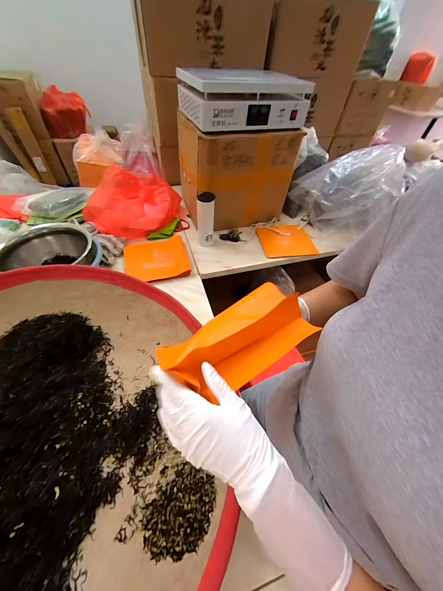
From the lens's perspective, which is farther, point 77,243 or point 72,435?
point 77,243

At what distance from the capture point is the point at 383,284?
0.23 meters

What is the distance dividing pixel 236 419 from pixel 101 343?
0.56 metres

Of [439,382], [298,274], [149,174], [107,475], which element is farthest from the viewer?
[298,274]

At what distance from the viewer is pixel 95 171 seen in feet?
3.94

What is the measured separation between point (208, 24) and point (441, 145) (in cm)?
148.9

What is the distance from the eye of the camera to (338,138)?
1.50m

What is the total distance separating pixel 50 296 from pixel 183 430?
0.63 metres

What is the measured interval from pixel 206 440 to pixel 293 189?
3.915ft

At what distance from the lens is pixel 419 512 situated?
0.17m

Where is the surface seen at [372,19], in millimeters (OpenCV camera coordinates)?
(843, -1554, 1279)

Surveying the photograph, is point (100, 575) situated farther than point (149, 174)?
No

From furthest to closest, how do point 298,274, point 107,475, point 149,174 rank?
point 298,274
point 149,174
point 107,475

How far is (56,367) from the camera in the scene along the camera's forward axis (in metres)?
0.57

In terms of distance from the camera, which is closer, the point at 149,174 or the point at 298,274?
the point at 149,174

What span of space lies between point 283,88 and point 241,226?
52.1 cm

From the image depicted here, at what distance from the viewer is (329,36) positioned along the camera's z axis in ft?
3.86

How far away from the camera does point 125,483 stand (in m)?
0.47

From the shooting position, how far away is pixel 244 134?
81.9 centimetres

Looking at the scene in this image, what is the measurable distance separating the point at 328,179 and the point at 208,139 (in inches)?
21.53

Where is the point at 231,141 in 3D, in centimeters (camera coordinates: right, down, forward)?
(3.2, -54.2, 79.1)

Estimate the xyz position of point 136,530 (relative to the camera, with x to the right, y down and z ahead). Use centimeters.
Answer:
(-16.3, 44.6, 42.6)

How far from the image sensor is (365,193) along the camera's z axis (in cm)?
94.9
